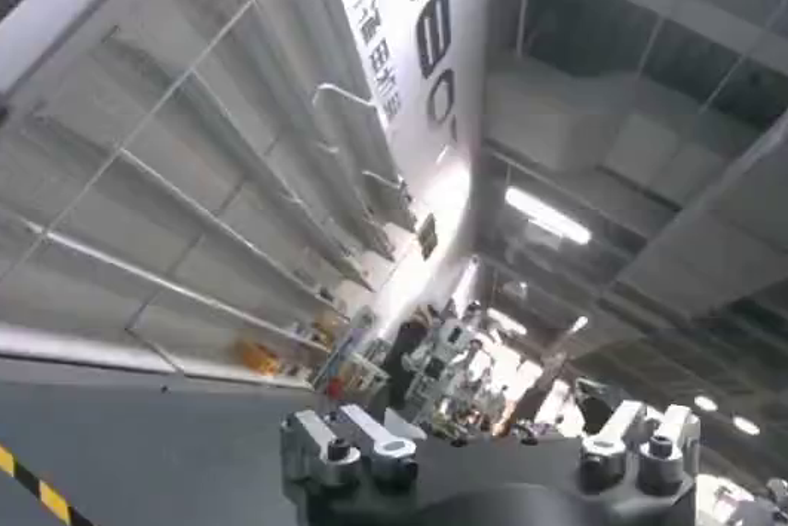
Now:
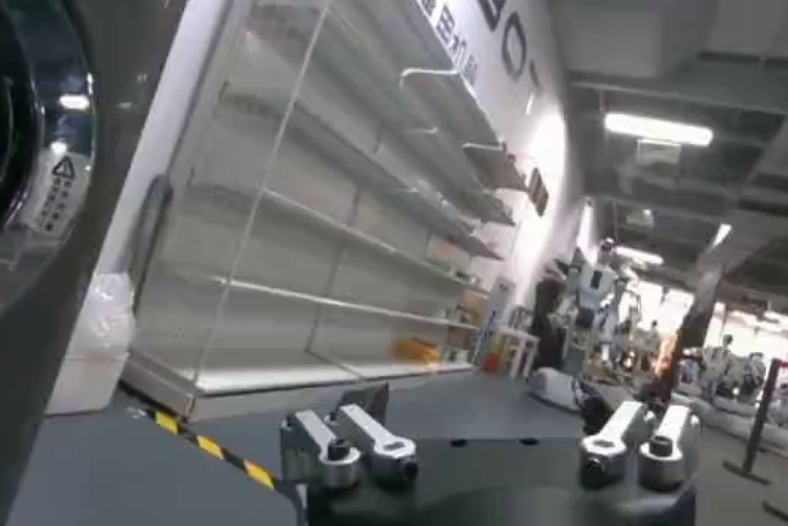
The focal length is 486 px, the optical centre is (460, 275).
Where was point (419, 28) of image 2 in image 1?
[347, 50]
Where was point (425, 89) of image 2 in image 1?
[338, 109]
